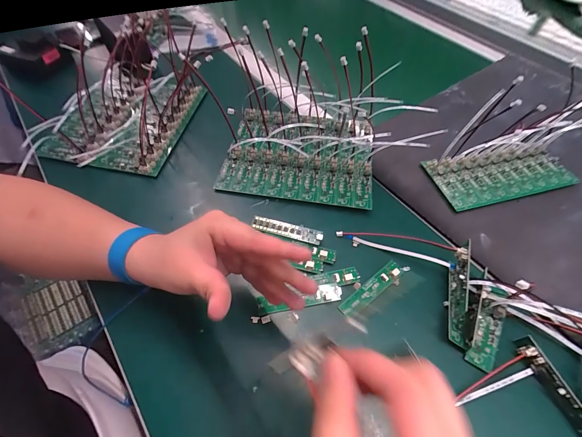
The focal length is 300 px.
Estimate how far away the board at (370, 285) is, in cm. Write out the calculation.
Edges: (343, 314), (399, 266)
Real span ≈ 7.7 cm
Apparent span = √((399 − 343)² + (314 − 266)²) = 74 px
Depth = focal length × real span / apparent span = 300 × 7.7 / 74 = 31.2 cm
